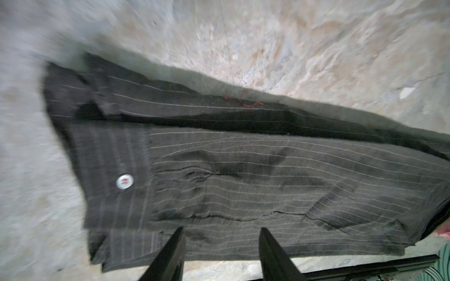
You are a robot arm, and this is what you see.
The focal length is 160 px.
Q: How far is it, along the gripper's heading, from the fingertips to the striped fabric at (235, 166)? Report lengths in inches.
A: 3.4in.
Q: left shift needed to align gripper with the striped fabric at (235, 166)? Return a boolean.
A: False
